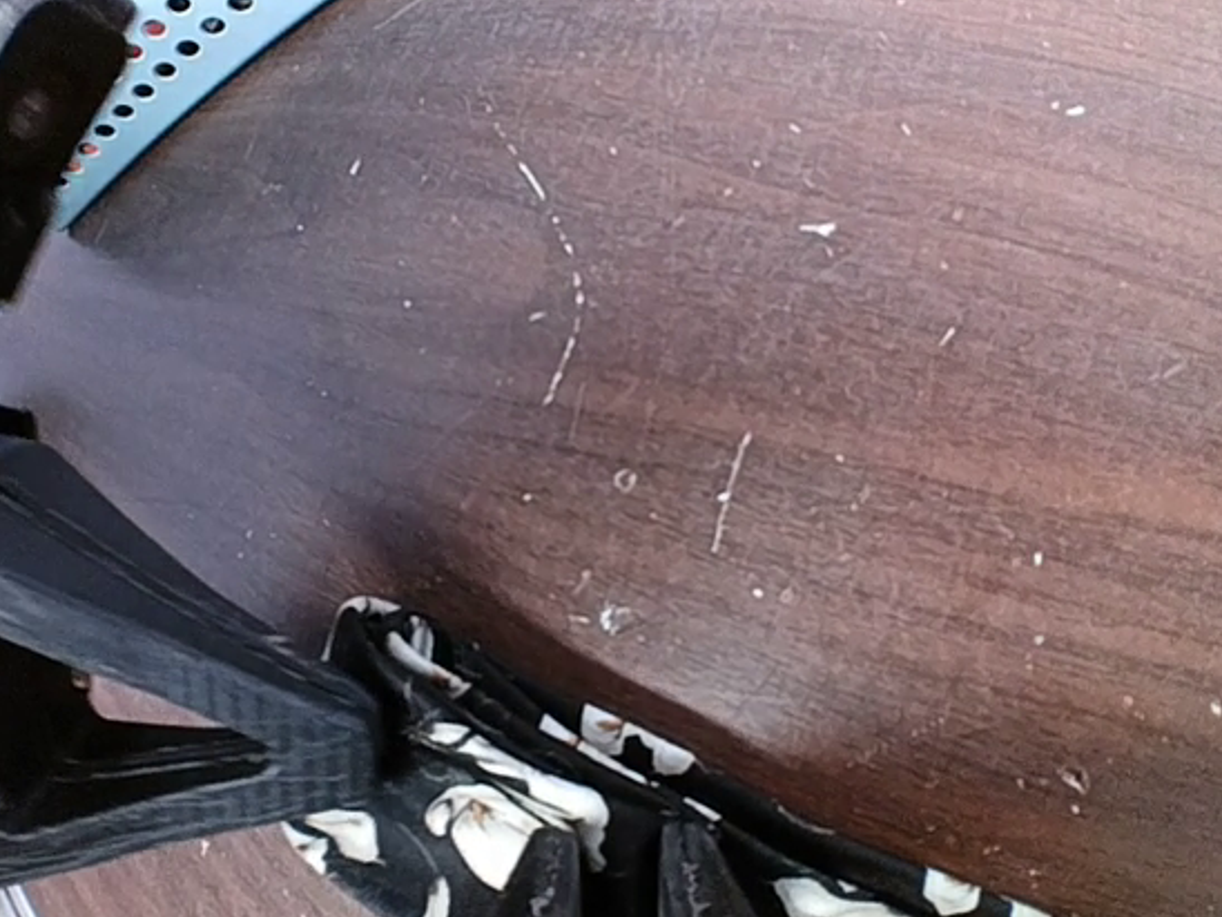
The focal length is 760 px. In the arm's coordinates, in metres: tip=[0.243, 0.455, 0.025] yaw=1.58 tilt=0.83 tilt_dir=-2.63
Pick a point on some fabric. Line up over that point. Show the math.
Fabric: at (496, 759)
Where the gripper would land: (620, 860)
Gap right in the picture ≈ -0.014 m
Gap up in the picture ≈ 0.014 m
Picture right, in the arm's axes = (cos(yaw), sin(yaw)) = (cos(1.58), sin(1.58)) = (-0.009, 1.000)
Picture up, in the arm's axes = (-sin(yaw), cos(yaw)) = (-1.000, -0.009)
Move = gap right * picture right + gap up * picture up = -0.014 * (-0.009, 1.000) + 0.014 * (-1.000, -0.009) = (-0.014, -0.014) m
Goal = tip + move = (0.243, 0.455) + (-0.014, -0.014) = (0.229, 0.441) m
Length of the move = sqrt((-0.014)^2 + (-0.014)^2) = 0.01980 m
Lined up already (within 0.02 m)? 0.01980 < 0.02, so yes
